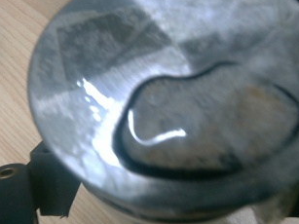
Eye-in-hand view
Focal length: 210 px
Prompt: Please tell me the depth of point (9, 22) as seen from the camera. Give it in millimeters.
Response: approx. 194 mm

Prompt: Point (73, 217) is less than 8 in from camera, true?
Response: yes

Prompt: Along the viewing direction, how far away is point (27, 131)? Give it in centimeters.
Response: approx. 13.6 cm

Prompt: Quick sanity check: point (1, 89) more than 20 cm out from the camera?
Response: no

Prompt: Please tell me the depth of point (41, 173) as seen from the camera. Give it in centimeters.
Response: approx. 6.9 cm

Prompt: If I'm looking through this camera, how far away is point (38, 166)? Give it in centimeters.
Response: approx. 6.9 cm

